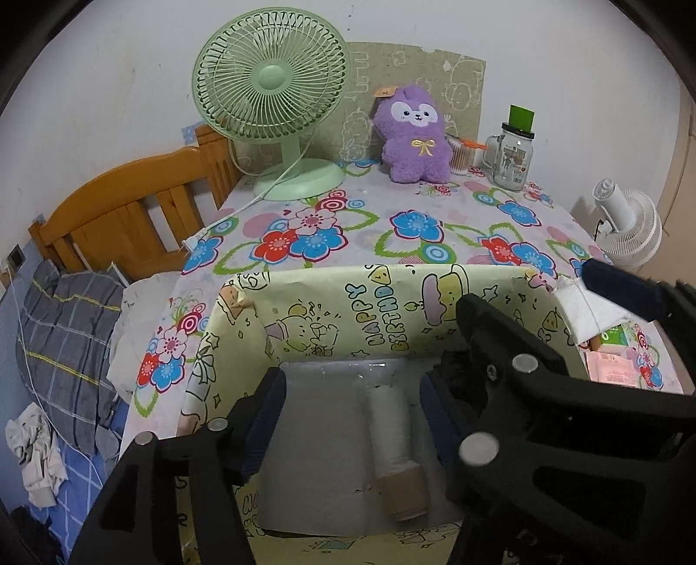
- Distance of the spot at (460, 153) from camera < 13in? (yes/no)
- No
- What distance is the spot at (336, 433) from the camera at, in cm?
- It's roughly 17.3cm from the lens.
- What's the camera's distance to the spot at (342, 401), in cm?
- It's about 18.8cm away.
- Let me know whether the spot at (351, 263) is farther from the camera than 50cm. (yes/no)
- No
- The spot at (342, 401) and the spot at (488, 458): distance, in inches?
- I'd say 6.1in.
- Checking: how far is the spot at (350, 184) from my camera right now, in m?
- The depth is 0.458m.
